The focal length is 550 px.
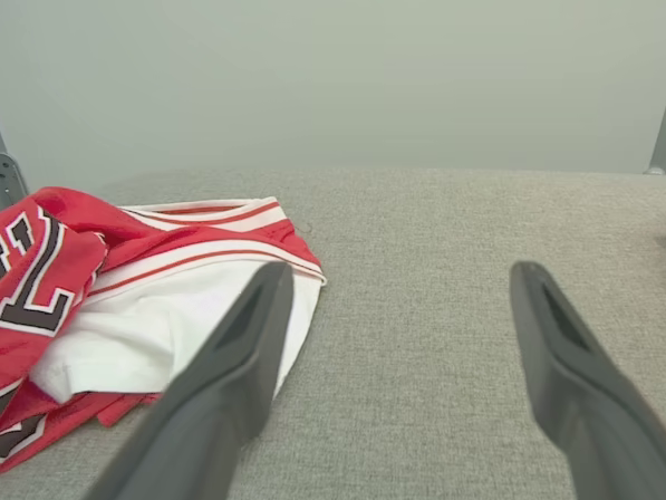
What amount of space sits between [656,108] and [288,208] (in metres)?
0.581

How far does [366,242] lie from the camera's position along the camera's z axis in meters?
0.357

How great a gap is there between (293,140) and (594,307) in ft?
1.904

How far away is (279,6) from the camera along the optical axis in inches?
27.69

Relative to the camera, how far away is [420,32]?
0.697 metres

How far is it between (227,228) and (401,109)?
1.573ft

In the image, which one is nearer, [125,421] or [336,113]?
[125,421]

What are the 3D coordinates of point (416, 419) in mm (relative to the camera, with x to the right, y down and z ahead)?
(37, 74, 237)

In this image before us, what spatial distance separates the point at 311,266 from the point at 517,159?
21.40 inches

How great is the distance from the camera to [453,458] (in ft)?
0.722

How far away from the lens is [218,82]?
76.6 cm

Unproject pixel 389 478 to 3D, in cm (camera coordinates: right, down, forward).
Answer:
(2.3, 9.1, 21.6)

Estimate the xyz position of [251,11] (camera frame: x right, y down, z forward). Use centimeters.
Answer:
(-10.4, -30.7, 71.1)

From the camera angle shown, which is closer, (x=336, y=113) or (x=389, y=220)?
(x=389, y=220)

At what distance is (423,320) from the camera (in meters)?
0.286

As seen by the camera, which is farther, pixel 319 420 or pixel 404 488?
pixel 319 420

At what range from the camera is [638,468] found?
0.063m

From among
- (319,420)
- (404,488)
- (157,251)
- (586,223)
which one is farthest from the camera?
(586,223)

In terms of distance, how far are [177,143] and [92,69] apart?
147 millimetres

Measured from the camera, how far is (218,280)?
0.283 m

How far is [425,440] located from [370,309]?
0.284 ft

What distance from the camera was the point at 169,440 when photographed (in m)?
0.069

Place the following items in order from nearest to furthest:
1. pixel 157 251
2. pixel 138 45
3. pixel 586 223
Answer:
pixel 157 251
pixel 586 223
pixel 138 45
